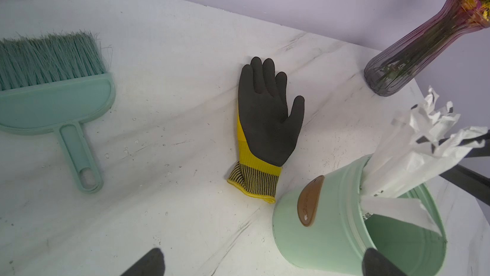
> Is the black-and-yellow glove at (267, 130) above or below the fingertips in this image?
above
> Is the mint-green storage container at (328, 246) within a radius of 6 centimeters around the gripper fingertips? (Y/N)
N
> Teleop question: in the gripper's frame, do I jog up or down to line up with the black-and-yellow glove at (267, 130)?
down
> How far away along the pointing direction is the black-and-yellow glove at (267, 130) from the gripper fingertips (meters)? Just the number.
0.23
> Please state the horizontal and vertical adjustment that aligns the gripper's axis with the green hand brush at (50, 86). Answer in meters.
left by 0.24; up by 0.04
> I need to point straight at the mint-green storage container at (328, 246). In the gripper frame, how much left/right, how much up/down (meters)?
right by 0.06; down by 0.08
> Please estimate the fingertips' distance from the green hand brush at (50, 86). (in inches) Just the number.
12
